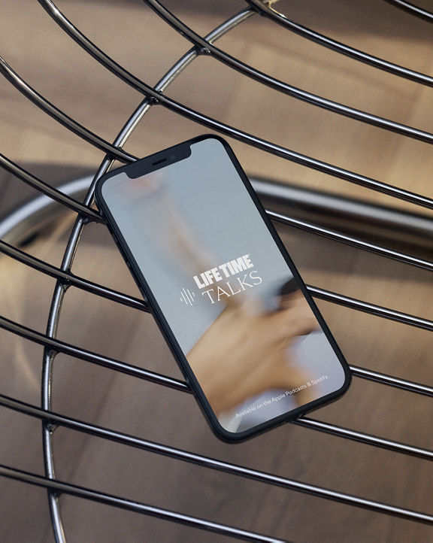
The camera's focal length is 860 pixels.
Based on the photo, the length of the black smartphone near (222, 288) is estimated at 0.144 metres.
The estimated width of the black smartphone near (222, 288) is 0.071 metres.
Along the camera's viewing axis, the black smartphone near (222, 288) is 0.417 metres out.
